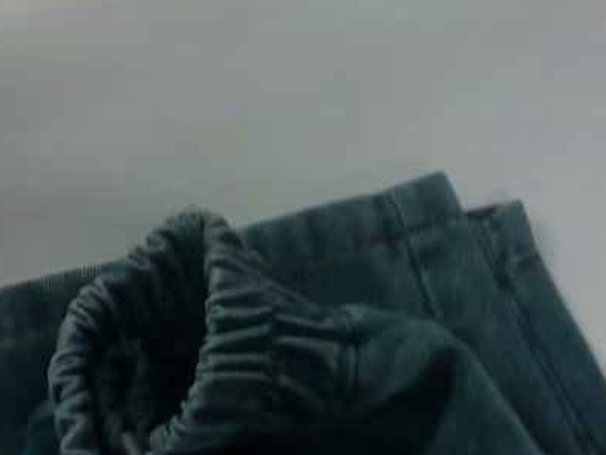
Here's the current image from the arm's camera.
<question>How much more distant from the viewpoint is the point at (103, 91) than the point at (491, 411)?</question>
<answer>Approximately 0.075m.</answer>
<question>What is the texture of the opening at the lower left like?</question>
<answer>Gathered and ruffled</answer>
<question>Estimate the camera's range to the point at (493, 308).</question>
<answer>Approximately 0.296m.</answer>
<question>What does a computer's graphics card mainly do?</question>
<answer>It processes and produces the images shown on the screen.</answer>
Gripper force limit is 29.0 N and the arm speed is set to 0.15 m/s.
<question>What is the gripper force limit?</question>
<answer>The gripper force limit is 29.0 N.</answer>
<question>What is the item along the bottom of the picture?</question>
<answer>A blue denim-like garment</answer>
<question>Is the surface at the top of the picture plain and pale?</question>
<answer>Yes, it is.</answer>
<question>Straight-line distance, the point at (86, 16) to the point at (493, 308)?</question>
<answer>Approximately 0.189m.</answer>
